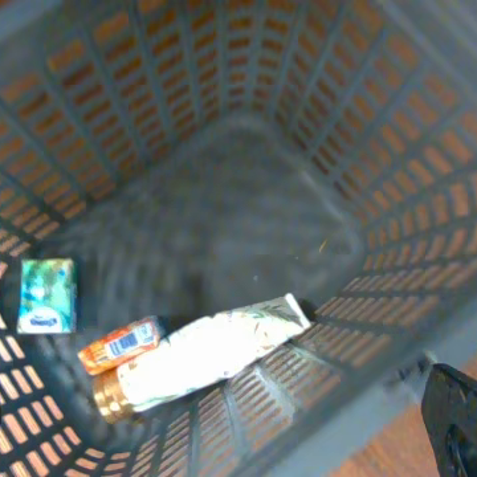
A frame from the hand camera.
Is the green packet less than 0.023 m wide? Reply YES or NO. NO.
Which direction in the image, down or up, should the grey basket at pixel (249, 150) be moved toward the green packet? Down.
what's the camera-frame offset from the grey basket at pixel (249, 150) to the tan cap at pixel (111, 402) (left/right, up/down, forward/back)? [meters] Left: 0.131 m, down: 0.245 m, back: 0.094 m.
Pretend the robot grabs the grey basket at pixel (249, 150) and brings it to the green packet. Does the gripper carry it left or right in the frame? Left.
